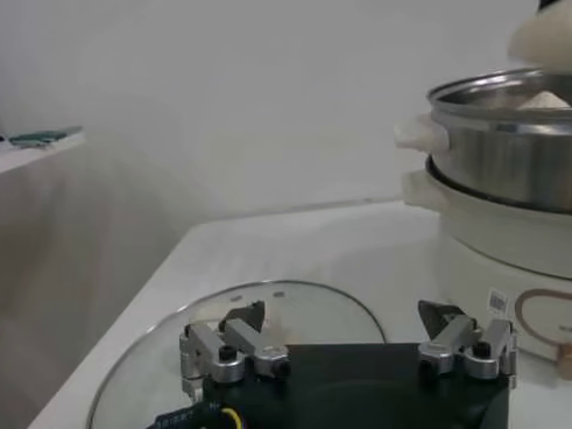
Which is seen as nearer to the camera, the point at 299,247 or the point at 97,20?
the point at 299,247

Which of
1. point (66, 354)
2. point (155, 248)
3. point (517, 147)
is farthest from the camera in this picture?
point (66, 354)

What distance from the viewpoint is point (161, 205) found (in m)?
0.779

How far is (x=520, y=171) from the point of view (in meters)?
0.265

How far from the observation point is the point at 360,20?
1.966 ft

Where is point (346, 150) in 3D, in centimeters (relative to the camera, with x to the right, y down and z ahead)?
(10.9, -11.3, 68.4)

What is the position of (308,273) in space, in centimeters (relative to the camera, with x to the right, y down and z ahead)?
(3.1, 8.0, 52.3)

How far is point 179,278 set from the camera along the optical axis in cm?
58.2

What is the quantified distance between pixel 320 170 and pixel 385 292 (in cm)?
31.2

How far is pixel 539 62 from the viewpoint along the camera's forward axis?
1.049 feet

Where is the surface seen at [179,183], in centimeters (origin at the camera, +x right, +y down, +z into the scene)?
(-20.1, -5.9, 75.5)

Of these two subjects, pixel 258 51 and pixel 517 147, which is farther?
pixel 258 51

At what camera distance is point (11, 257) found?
34.34 inches

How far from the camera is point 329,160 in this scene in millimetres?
694

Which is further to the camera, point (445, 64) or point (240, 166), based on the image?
point (240, 166)

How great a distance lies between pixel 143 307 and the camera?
52.6 centimetres

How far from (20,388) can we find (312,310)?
979 mm

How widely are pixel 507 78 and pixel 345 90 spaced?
268 mm

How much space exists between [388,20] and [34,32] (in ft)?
1.934

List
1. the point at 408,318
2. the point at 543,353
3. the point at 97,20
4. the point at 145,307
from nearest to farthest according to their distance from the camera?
the point at 543,353, the point at 408,318, the point at 145,307, the point at 97,20

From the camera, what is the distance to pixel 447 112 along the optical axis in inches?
12.41

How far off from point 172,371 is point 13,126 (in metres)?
0.622

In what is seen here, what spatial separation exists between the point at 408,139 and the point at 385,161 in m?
0.348
